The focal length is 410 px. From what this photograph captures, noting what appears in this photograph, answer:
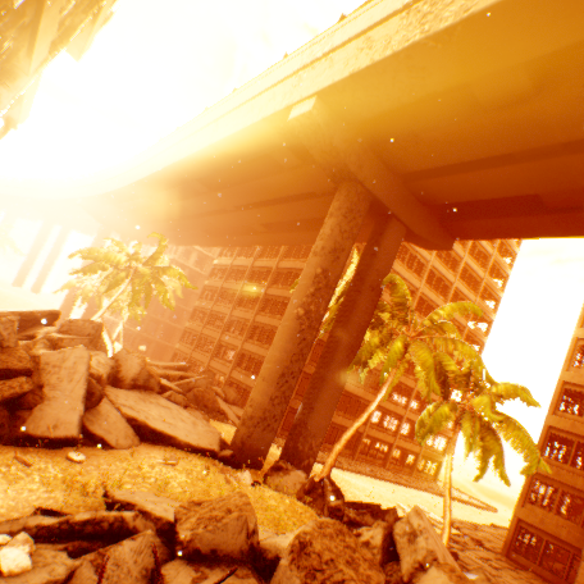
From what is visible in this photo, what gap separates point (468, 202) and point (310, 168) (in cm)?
838

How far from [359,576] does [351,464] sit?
31131 mm

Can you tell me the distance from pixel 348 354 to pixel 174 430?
877 centimetres

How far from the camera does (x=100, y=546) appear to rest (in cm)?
635

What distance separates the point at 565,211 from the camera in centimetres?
1757

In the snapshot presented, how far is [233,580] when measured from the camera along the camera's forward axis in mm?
5652

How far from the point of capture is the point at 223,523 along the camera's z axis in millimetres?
6211

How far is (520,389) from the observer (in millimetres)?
15013

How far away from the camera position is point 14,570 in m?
4.65

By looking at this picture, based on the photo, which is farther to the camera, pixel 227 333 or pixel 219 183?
pixel 227 333

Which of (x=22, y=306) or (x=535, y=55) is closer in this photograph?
(x=535, y=55)

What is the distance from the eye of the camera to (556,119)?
44.4ft

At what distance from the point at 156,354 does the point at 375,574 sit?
215 feet

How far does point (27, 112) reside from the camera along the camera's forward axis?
12863 millimetres

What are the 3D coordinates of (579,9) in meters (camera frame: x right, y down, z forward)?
(6.91, -6.72, 10.47)

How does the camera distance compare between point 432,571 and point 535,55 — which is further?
point 535,55

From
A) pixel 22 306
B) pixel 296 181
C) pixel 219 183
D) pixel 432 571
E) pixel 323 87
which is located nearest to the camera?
pixel 432 571

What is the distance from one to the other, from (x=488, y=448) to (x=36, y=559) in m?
15.4

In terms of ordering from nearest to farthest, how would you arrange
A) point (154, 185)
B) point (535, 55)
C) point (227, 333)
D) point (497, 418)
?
point (535, 55) → point (497, 418) → point (154, 185) → point (227, 333)

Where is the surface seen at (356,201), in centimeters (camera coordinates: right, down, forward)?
(295, -402, 1913)

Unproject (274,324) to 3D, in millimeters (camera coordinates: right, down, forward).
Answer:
(-1624, 3224, 38345)

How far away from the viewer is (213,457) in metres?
15.6

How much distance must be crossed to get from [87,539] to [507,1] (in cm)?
1507
